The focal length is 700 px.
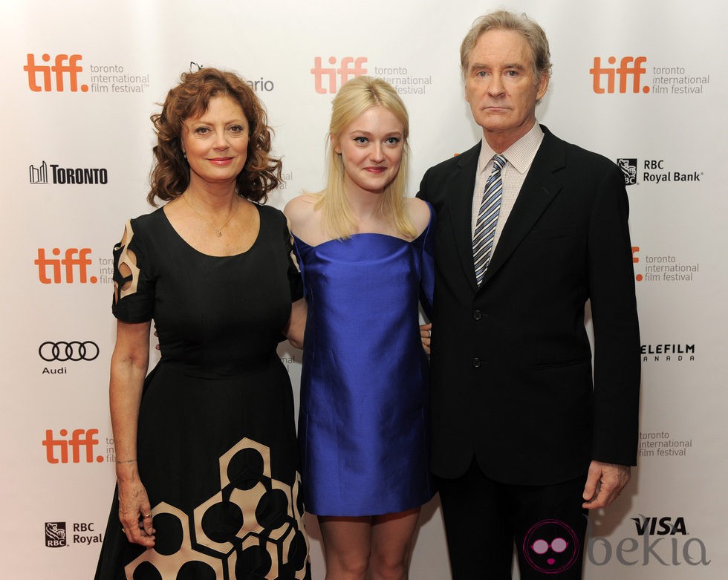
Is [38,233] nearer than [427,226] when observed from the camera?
No

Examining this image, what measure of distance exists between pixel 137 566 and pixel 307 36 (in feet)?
6.23

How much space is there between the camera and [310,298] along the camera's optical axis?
2055 millimetres

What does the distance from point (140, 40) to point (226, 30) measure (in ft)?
1.07

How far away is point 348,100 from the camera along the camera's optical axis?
1.97m

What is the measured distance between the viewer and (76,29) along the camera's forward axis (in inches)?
102

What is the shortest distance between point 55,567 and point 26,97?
6.06 feet

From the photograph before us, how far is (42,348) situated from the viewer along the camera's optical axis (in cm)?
271

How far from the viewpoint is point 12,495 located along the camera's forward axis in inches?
109

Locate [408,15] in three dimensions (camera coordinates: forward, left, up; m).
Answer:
(2.62, -0.17, 1.03)

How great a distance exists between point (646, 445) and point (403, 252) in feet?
4.92

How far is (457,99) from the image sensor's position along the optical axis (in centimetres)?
268

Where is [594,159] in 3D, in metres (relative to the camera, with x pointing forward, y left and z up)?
(1.85, -0.61, 0.35)

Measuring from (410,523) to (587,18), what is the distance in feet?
6.35

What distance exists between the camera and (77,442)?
2762 millimetres

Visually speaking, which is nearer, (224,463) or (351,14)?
(224,463)

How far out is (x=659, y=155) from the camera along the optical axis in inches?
106

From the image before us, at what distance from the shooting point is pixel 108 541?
75.0 inches

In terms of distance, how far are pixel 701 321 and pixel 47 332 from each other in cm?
257

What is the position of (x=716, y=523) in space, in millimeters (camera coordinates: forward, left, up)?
(2838, -1435, -950)

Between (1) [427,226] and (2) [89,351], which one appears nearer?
(1) [427,226]
